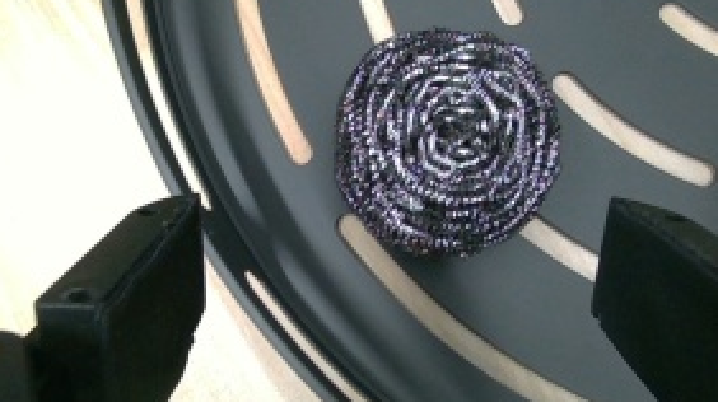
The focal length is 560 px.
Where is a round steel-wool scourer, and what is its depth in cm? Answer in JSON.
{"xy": [449, 143], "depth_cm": 13.6}
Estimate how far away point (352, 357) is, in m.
0.170
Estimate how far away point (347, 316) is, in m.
0.172
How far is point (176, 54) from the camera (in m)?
0.182
